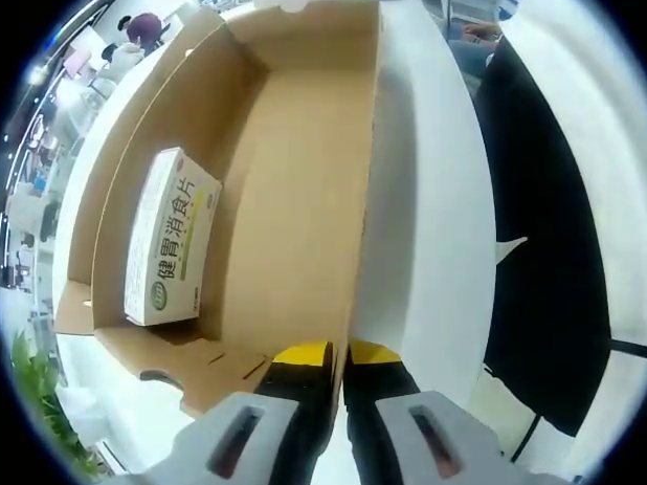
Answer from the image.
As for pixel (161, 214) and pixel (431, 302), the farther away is pixel (431, 302).
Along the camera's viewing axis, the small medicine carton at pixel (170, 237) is 12.0 cm out.
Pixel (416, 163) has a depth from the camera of 15.6 cm.
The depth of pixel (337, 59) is 17.2 cm.
